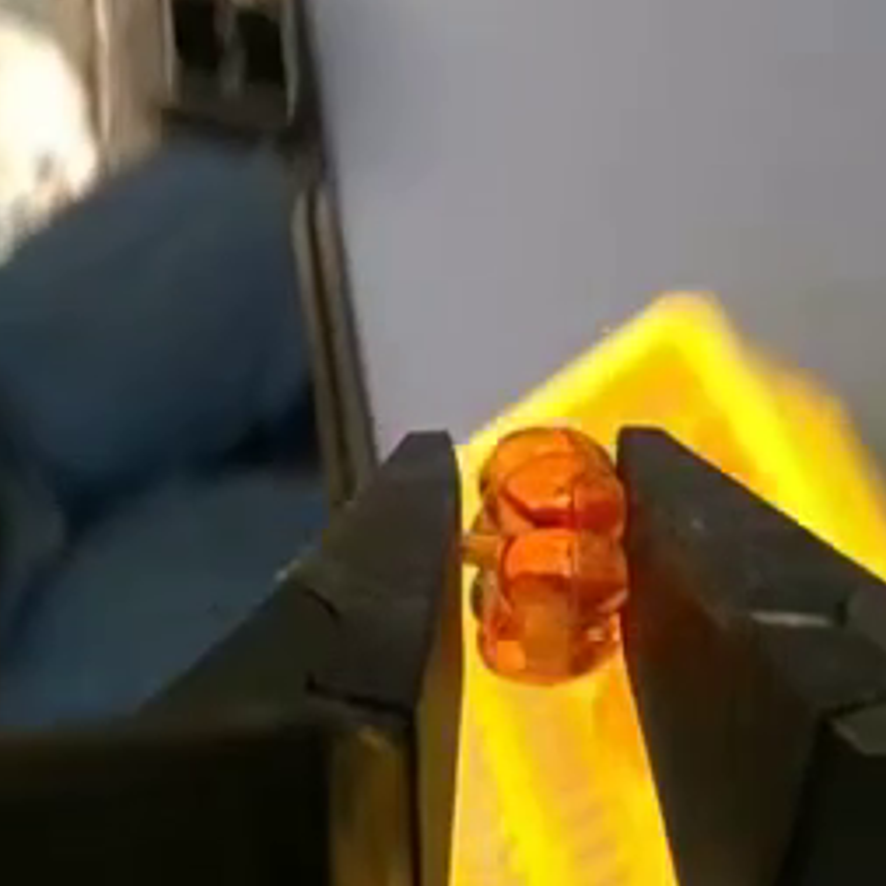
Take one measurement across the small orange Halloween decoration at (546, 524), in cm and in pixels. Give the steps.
Real size ≈ 2.2 cm
Edge pixels: (546, 428), (546, 681)
Size in the image = 681 − 428 = 253 px
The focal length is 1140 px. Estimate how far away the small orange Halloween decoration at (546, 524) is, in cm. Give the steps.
Depth = focal length × real size ÷ size in the image = 1140 × 2.2 ÷ 253 = 9.9 cm
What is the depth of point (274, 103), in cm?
35.0
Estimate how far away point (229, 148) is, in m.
0.359
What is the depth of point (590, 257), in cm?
28.2
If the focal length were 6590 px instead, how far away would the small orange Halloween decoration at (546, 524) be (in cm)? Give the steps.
Depth = focal length × real size ÷ size in the image = 6590 × 2.2 ÷ 253 = 57.3 cm
